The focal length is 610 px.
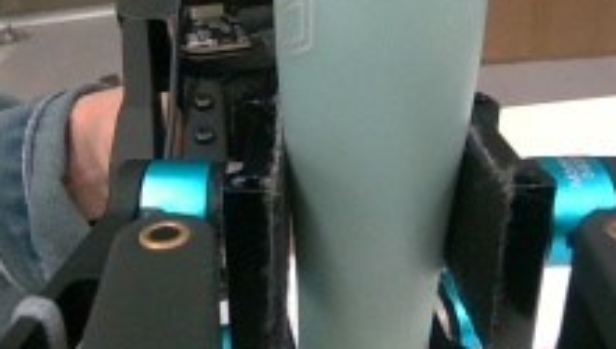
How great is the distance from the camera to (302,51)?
0.251 feet

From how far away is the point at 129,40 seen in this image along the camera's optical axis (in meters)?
0.156

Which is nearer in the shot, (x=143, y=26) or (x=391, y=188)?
(x=391, y=188)

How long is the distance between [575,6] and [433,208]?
1.865 meters

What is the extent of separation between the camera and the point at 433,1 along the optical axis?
71 mm

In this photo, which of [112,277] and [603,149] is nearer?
[112,277]

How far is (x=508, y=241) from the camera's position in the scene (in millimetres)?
76

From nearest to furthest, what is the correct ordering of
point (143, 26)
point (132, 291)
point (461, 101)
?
point (132, 291), point (461, 101), point (143, 26)

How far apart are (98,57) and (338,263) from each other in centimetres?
232.8

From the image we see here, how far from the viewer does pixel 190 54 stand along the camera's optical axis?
15.2 cm

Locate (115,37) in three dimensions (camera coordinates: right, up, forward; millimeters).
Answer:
(-766, 545, 2359)

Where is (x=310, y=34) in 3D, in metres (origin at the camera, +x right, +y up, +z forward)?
(0.000, 0.017, 0.075)

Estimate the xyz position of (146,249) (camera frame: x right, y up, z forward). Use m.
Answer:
(-0.017, -0.008, 0.066)

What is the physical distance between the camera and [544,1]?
1.709m

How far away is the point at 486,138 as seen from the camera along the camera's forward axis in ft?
0.277

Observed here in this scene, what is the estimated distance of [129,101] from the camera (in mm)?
143

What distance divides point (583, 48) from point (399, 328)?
193.1 cm

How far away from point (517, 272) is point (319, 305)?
0.030 meters

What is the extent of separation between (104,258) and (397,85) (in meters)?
0.041

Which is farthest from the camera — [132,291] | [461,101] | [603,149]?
[603,149]

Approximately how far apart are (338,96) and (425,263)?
29 mm

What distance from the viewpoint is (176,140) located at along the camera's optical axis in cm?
14.4
